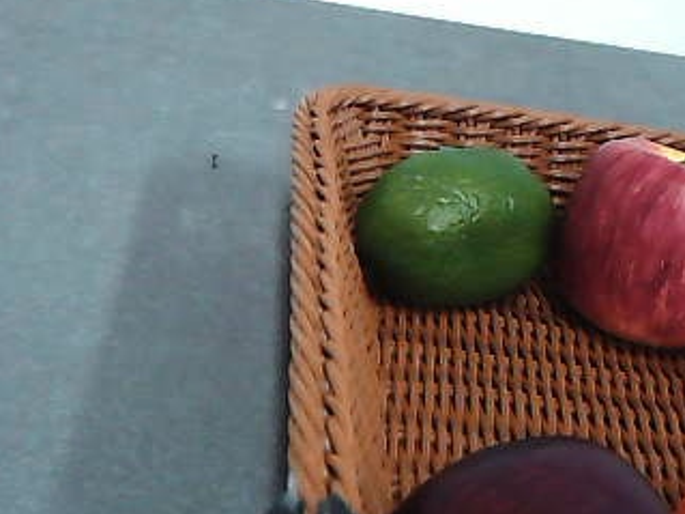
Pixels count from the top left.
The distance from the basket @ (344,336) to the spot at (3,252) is 17.8 cm.
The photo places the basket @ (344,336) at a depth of 24.9 cm.
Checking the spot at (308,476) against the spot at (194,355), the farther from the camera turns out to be the spot at (194,355).
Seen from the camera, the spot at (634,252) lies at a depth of 33.6 cm.
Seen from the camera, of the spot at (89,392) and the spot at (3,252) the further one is the spot at (3,252).
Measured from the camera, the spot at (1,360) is 31.6 cm away.
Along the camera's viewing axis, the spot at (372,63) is 62.7 cm out.
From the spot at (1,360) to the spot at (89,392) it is 3.2 cm.
